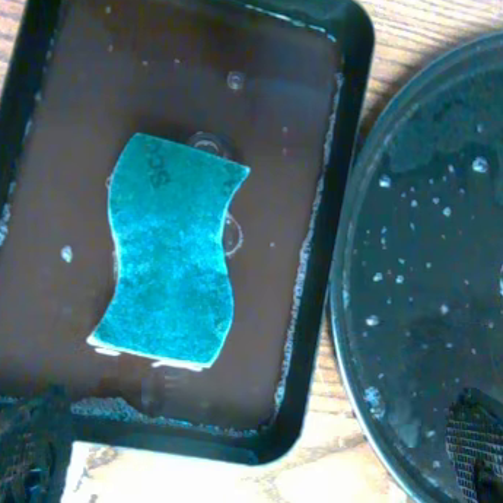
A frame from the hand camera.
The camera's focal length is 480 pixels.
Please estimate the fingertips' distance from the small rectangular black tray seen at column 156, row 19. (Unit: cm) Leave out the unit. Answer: 25.9
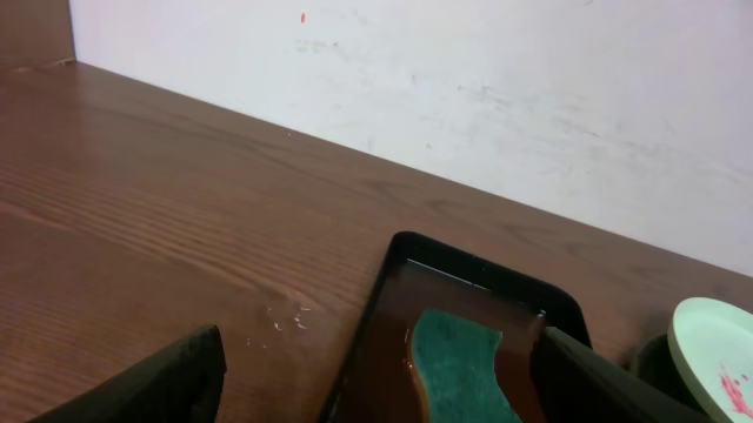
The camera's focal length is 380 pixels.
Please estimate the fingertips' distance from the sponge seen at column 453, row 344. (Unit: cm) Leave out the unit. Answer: 20.3
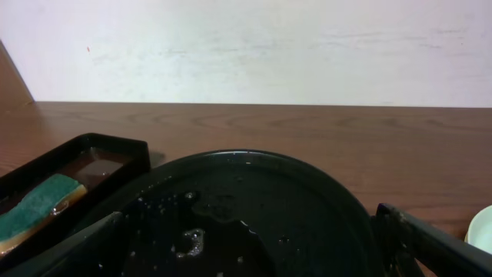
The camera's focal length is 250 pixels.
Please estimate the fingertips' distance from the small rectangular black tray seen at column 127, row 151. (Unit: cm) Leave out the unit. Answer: 41.9
